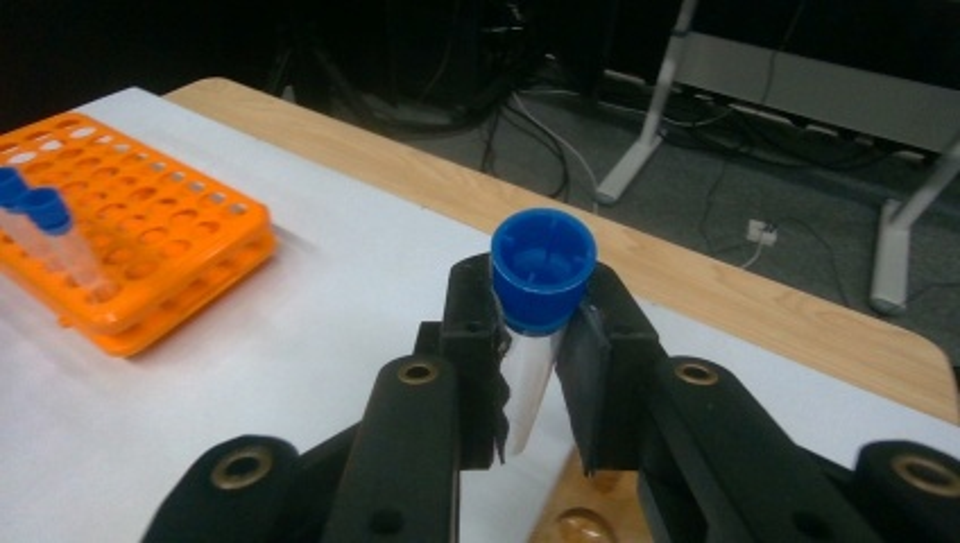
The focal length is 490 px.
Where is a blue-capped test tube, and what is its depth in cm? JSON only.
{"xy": [41, 204], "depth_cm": 22.8}
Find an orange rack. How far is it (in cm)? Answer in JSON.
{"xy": [177, 234], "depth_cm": 31.3}
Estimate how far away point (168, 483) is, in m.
0.25
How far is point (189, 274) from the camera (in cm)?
29.6
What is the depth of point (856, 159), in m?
1.67
